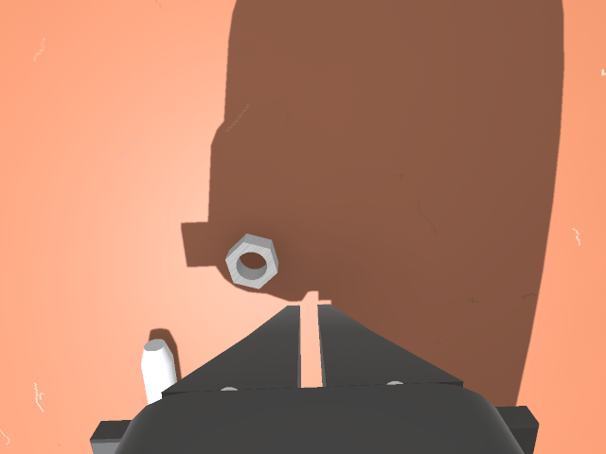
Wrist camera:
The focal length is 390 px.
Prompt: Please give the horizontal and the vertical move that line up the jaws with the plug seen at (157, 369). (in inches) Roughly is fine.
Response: Move 2 inches left and 1 inch down.

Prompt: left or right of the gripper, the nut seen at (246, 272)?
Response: Left, as far as I can tell.

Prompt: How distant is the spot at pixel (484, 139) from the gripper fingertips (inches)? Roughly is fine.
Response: 3 inches.

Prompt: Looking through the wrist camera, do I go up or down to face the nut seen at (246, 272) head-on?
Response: Up.

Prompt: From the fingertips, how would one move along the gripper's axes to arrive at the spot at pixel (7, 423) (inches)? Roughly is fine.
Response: That's 5 inches left, 2 inches down and 0 inches forward.

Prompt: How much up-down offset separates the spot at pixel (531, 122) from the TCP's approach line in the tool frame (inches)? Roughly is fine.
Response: Roughly 3 inches up.

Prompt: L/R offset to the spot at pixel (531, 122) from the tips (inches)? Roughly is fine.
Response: From here, 3 inches right.

